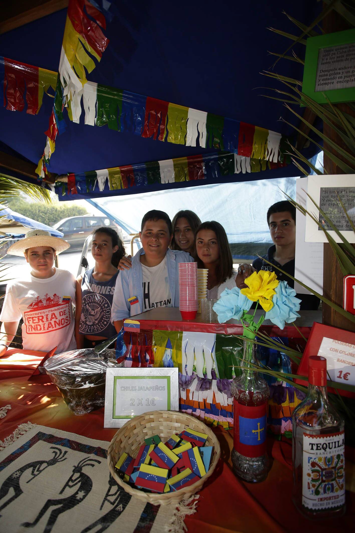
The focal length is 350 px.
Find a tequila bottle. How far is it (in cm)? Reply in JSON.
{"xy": [318, 450], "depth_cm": 61.5}
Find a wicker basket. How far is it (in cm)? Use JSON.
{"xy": [164, 431], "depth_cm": 86.3}
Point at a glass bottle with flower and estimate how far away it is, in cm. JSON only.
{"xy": [250, 379], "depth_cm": 74.3}
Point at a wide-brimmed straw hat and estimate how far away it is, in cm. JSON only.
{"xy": [37, 241], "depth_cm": 189.0}
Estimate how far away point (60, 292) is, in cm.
189.8
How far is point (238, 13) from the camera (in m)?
1.114
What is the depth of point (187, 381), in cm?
93.0
